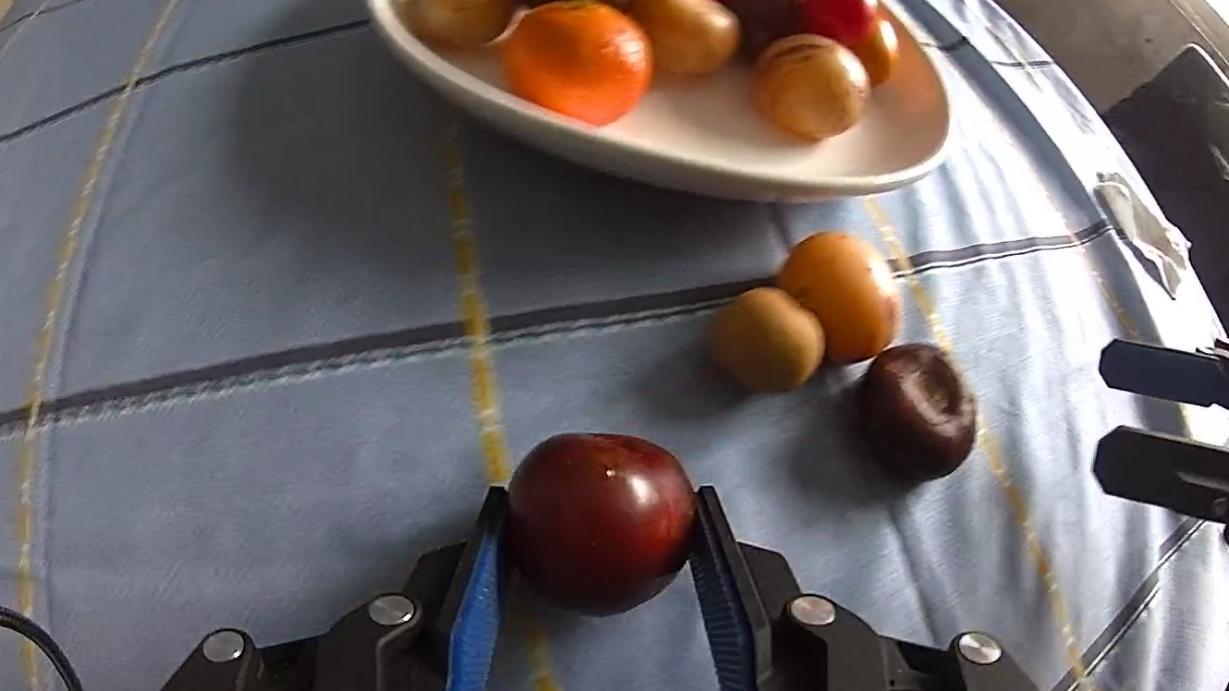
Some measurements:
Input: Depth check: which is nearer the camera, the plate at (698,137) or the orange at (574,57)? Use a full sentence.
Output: Measured from the camera, the closer of the plate at (698,137) and the orange at (574,57) is the orange.
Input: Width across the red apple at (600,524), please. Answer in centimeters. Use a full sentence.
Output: The real-world width of the red apple at (600,524) is close to 3.5 cm.
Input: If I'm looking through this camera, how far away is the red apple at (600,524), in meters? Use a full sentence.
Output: Seen from the camera, the red apple at (600,524) lies at a depth of 0.097 m.
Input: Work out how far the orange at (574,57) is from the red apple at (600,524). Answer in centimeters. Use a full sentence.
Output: Measured point to point, the orange at (574,57) and the red apple at (600,524) are 12.7 cm apart.
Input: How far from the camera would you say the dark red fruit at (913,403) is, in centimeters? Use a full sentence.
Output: Along the camera's viewing axis, the dark red fruit at (913,403) is 14.2 cm out.
